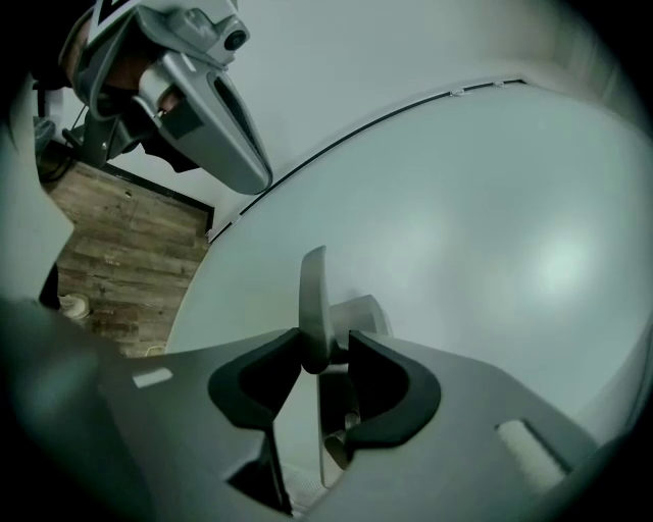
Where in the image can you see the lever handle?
[313, 296]

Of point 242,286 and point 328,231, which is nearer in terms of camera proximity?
point 328,231

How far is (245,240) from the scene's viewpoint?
0.764 m

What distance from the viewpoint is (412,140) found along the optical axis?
1.444 ft

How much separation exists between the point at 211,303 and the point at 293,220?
77.0 centimetres

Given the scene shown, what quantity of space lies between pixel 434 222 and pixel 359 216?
0.229 meters

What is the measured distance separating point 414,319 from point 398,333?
0.193 ft

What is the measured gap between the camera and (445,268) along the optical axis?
0.347m

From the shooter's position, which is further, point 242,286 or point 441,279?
point 242,286

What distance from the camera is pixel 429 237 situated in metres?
0.381

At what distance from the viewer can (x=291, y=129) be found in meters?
0.555

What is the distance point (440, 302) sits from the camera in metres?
0.338

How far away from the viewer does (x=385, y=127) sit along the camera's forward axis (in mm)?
498

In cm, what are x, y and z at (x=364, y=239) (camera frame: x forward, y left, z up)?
(47.1, -11.7, 6.1)

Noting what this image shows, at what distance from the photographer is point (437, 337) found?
0.322 m

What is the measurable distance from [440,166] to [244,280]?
3.072 ft

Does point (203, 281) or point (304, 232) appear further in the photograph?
point (203, 281)

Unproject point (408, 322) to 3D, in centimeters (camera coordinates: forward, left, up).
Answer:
(36.7, -21.8, -17.2)
